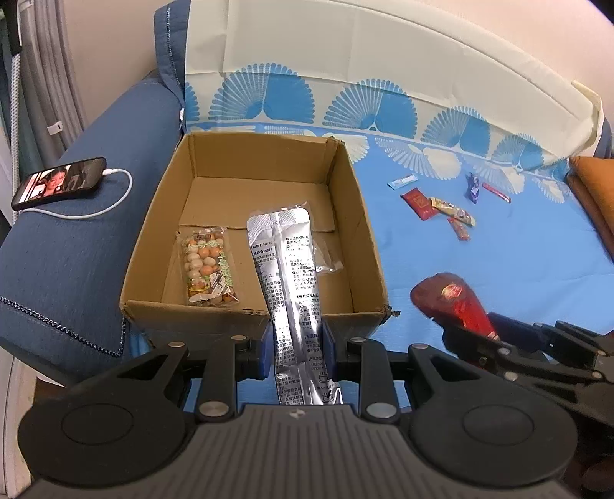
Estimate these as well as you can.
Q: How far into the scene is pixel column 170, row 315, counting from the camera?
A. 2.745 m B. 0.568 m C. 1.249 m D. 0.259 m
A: D
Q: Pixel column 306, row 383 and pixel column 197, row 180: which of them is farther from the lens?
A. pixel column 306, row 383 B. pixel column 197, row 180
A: B
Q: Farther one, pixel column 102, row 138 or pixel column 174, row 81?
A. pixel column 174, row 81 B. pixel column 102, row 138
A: A
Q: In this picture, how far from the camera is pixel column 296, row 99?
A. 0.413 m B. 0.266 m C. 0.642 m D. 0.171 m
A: C
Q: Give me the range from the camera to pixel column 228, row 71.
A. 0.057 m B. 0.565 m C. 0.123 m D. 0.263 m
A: B
